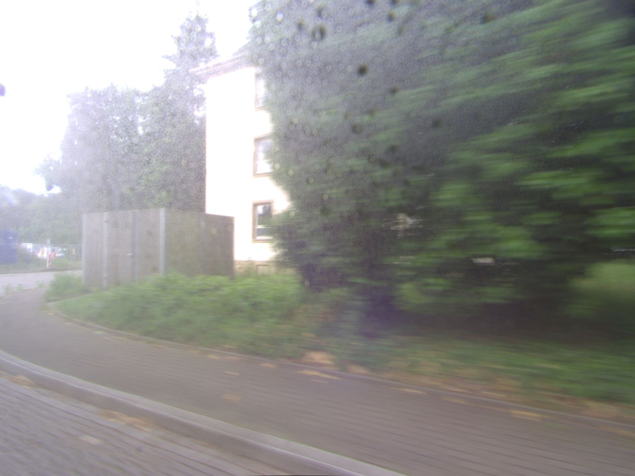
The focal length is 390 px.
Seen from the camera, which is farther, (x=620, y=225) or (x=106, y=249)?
(x=106, y=249)

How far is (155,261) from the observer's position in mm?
11460

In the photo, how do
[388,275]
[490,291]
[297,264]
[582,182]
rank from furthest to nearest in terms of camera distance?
[297,264] > [388,275] > [490,291] > [582,182]

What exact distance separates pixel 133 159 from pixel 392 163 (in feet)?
155

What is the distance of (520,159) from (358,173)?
5.17 ft

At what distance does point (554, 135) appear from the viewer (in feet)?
12.1

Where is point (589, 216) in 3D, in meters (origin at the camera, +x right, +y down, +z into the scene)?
(2.60, -0.20, 3.92)

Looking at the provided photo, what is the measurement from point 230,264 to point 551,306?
10.9 metres

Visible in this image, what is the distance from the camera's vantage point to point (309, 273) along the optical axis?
5.81 meters

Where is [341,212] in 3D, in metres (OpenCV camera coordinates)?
(0.27, -0.28, 4.52)

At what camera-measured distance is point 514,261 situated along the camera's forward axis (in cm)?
414

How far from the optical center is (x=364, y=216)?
4.61 metres

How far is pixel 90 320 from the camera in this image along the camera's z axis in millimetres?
7413

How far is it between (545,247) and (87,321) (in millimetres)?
7741

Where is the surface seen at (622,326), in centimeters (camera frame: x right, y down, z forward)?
(467, 131, 629)

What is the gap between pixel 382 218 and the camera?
4.69m

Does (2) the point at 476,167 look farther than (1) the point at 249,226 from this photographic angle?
No

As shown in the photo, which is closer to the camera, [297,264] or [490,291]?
[490,291]

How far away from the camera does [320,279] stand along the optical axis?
5.68 meters

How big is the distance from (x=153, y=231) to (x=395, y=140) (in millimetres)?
9475

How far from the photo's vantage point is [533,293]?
4411 mm

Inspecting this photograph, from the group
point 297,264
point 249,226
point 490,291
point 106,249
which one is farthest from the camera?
point 249,226

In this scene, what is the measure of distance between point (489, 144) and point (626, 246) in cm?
155
